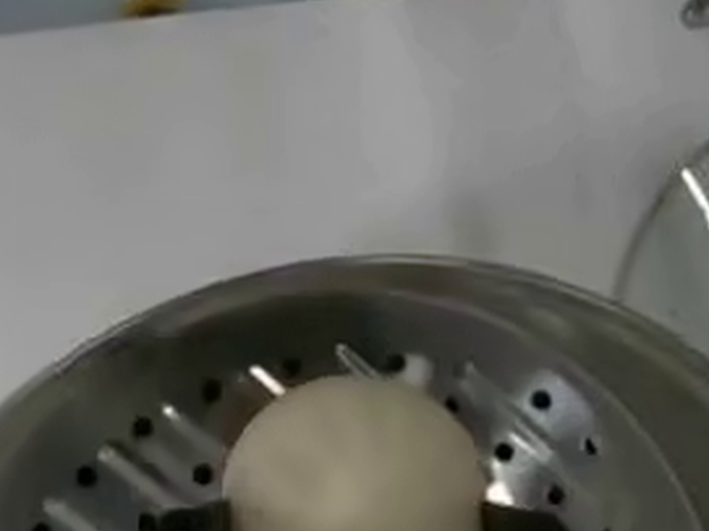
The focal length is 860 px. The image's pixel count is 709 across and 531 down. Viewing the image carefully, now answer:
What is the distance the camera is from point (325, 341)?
276 mm

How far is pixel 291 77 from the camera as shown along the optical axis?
44.0cm

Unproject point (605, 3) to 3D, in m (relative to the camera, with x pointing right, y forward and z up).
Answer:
(0.136, 0.481, 0.141)

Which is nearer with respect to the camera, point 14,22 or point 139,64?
point 139,64

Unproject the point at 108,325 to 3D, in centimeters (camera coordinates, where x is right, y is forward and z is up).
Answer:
(-12.0, 40.9, -2.9)

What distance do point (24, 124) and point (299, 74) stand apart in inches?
5.40

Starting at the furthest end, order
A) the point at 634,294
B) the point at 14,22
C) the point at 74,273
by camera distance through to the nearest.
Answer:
the point at 14,22, the point at 634,294, the point at 74,273

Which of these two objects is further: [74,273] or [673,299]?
[673,299]

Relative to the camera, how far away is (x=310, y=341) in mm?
275

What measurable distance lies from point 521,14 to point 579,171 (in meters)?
0.089

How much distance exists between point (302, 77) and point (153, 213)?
103 mm

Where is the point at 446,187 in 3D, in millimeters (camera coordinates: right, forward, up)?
(47, 452, 40)

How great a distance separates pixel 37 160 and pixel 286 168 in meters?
0.121

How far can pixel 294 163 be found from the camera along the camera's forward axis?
1.431 feet

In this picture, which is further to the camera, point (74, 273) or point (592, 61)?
point (592, 61)

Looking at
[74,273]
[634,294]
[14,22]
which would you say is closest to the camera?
[74,273]

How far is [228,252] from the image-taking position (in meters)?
0.426

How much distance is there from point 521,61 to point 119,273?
0.783 ft

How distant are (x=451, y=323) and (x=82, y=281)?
8.14 inches

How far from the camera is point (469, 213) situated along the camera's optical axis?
0.454m

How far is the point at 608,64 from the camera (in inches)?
18.83

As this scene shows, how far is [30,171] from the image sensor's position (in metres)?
0.408

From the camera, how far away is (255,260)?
42.9 centimetres
